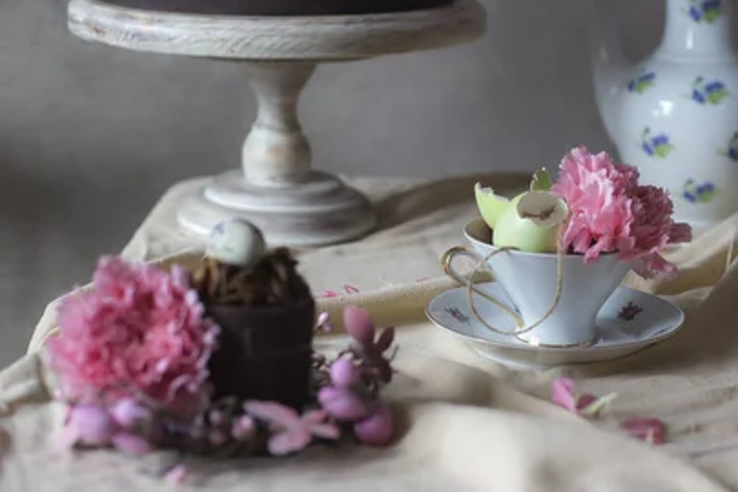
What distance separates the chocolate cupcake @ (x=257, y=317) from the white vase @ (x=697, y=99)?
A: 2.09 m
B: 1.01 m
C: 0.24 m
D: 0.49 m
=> D
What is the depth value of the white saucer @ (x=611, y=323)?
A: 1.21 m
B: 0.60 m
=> A
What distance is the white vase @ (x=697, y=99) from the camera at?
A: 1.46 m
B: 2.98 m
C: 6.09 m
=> A
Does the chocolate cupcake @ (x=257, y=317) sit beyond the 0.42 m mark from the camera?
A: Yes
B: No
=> A
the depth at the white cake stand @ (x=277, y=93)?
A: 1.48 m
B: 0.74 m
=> A
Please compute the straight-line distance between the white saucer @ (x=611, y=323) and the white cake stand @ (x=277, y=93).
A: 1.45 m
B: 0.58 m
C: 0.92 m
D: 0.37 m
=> D
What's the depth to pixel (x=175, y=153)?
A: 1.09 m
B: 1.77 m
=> B
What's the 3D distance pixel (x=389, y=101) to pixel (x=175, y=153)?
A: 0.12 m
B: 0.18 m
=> B
